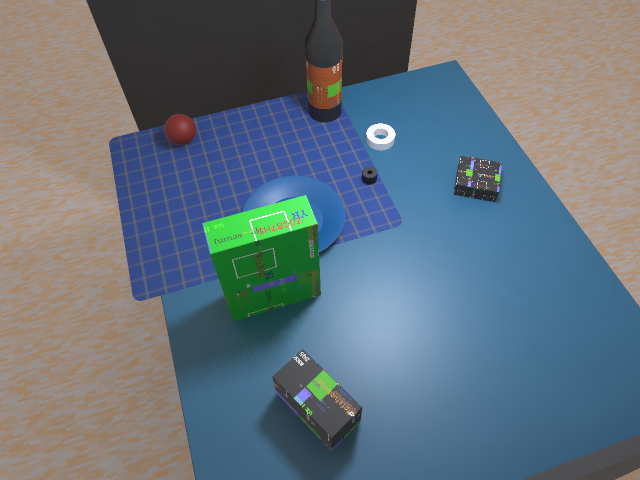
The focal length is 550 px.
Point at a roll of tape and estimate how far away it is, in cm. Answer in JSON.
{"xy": [380, 131], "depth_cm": 120.2}
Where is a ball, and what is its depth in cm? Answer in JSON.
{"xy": [180, 129], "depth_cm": 115.4}
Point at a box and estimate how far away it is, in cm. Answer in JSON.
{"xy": [317, 399], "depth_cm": 80.3}
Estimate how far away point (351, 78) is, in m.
1.634
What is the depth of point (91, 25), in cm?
274.7
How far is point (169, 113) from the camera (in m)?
1.524
